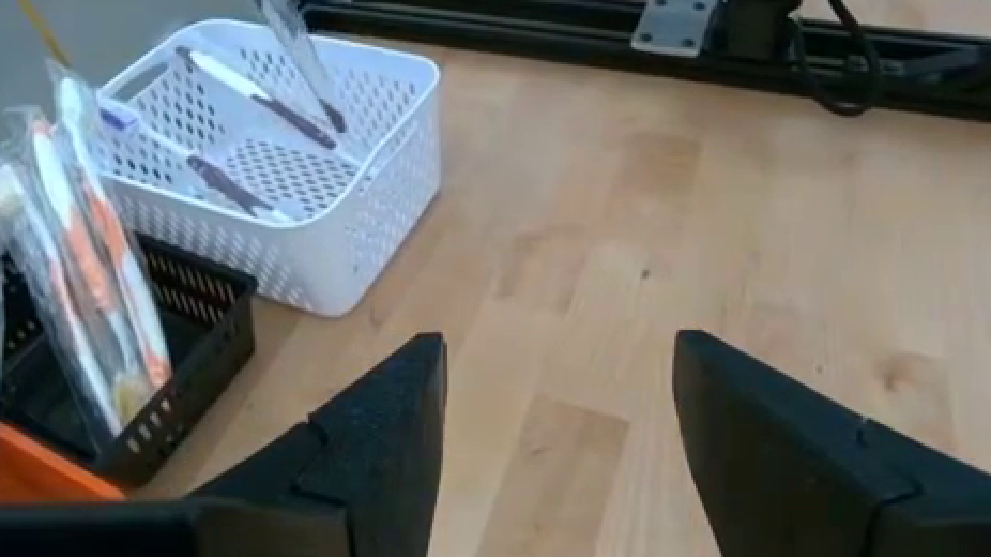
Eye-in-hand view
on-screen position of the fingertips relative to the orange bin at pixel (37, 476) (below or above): above
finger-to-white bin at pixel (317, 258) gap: 25.3 cm
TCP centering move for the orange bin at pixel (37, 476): left by 20.2 cm and down by 14.0 cm
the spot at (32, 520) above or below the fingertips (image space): below
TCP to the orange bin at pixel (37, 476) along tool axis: 14.0 cm
